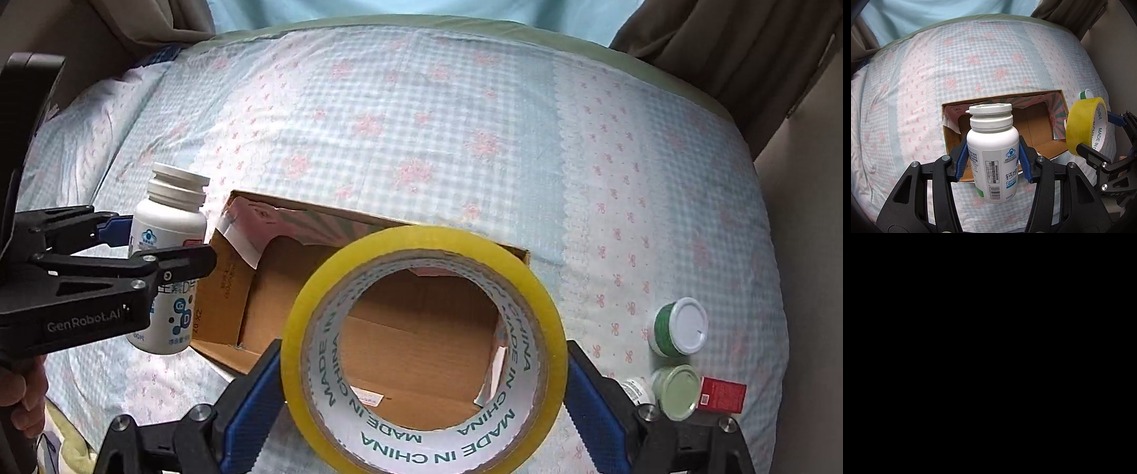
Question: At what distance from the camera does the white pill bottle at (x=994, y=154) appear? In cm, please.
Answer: 8 cm

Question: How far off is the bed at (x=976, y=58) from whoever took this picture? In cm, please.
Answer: 36 cm

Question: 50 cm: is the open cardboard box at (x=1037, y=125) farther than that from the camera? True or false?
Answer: False

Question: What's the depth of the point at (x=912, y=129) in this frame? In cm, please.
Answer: 28 cm

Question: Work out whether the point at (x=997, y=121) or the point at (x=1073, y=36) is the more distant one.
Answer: The point at (x=1073, y=36)

